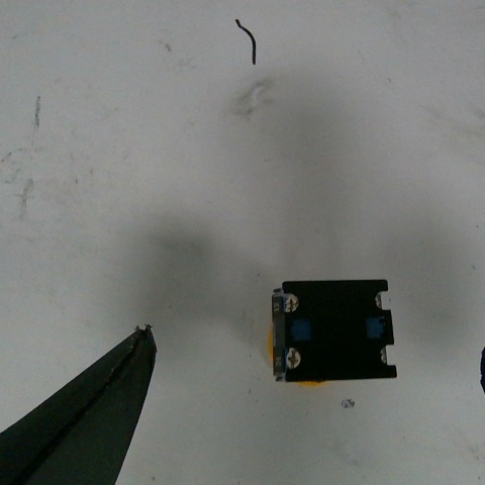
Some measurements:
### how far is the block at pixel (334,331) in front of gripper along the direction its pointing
The forward offset of the block at pixel (334,331) from the gripper's fingertips along the gripper's pointing direction is 1.2 cm.

